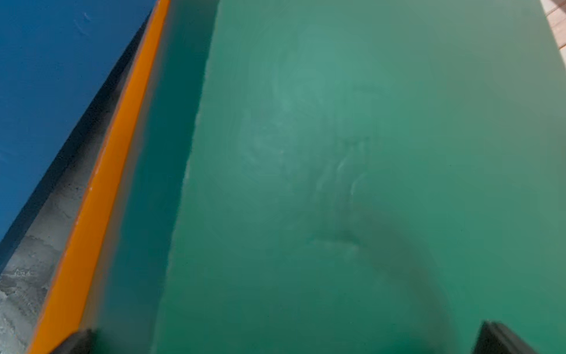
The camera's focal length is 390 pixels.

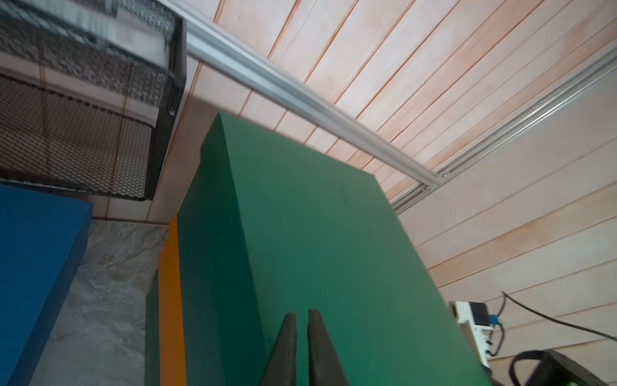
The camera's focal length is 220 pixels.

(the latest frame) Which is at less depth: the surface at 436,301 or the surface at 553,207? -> surface at 436,301
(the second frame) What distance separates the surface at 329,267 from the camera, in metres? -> 0.155
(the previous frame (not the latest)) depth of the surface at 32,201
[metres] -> 0.306
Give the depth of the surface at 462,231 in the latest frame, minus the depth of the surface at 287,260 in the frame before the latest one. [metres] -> 0.553
